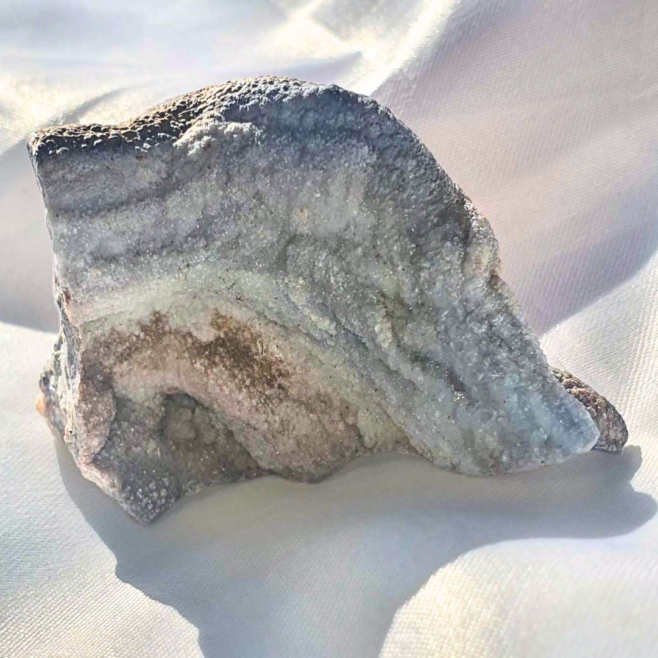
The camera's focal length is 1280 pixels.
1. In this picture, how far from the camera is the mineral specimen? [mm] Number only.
184
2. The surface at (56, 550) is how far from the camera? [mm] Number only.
190
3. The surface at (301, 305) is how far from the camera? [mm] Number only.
182
